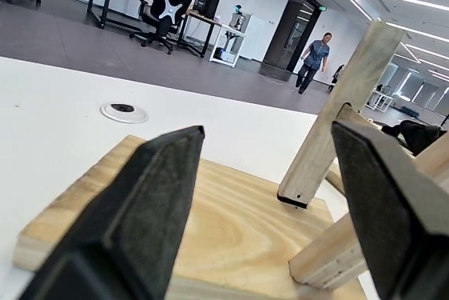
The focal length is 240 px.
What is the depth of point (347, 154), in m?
0.083
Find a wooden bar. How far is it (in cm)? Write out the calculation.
Position in the image: (375, 50)
Edges: (290, 202), (389, 25)
Apparent size = sqrt((389 - 290)**2 + (202 - 25)**2) = 203 px
Actual size ~ 20.8 cm
Depth = focal length * actual size / apparent size = 240 * 20.8 / 203 = 24.6 cm
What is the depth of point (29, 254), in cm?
14.8
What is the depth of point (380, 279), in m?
0.066
